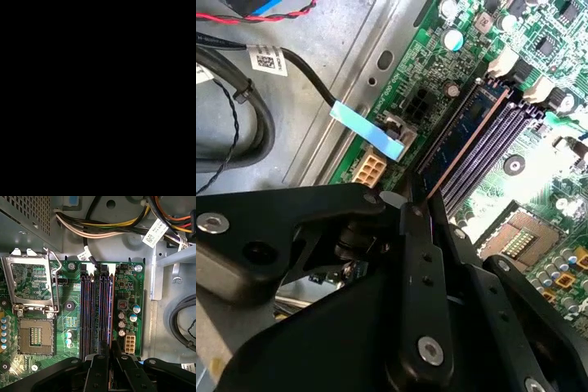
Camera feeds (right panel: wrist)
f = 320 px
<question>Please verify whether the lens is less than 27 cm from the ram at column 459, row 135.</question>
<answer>Yes.</answer>
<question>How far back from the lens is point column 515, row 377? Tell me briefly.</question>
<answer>Measured from the camera, point column 515, row 377 is 6.1 cm away.</answer>
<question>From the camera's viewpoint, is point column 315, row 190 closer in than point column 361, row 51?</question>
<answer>Yes.</answer>
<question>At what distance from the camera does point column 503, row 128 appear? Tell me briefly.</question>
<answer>From where the picture was taken, point column 503, row 128 is about 15.6 cm away.</answer>
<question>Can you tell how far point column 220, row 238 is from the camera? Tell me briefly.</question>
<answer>Point column 220, row 238 has a depth from the camera of 6.7 cm.</answer>
